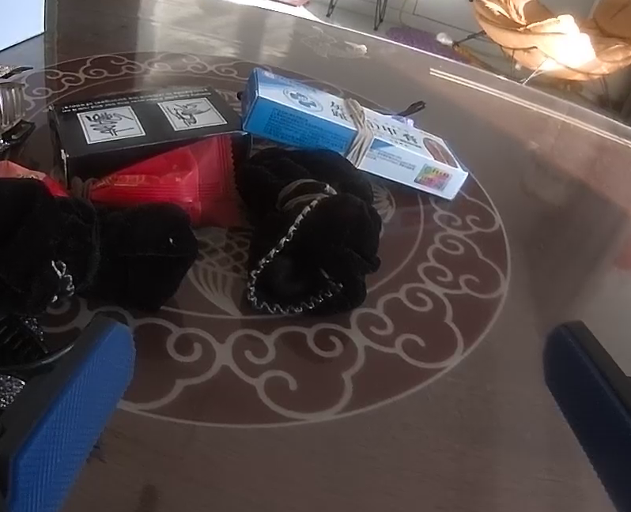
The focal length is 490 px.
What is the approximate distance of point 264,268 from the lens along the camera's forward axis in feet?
0.608

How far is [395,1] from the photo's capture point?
244.2 centimetres

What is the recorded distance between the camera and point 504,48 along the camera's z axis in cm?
171.9

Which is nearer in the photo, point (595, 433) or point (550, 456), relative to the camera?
point (595, 433)

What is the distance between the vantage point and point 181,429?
0.152m

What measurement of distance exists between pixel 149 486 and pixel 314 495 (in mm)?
52

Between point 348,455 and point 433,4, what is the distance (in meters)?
2.776

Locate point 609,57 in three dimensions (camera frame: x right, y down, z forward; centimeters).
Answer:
(123.3, -79.0, 163.4)

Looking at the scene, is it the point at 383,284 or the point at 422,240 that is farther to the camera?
the point at 422,240

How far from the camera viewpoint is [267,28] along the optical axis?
0.473 m

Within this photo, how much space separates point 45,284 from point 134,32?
347 millimetres

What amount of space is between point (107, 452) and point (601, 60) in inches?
83.37

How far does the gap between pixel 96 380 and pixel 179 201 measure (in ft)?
0.401

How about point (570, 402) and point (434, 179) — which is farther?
point (434, 179)

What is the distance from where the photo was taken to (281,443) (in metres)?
0.157

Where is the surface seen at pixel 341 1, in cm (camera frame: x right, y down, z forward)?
(14.0, -144.2, 250.2)

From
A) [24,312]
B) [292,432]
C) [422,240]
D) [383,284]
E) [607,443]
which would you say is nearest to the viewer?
[607,443]

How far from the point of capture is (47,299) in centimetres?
13.9

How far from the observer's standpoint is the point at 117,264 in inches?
6.27

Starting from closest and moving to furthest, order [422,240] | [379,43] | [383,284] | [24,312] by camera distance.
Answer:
[24,312] → [383,284] → [422,240] → [379,43]

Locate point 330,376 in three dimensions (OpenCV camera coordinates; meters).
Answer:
(0.006, 0.046, 0.182)

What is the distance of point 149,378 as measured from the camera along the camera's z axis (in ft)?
0.536

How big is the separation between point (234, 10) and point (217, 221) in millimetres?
386
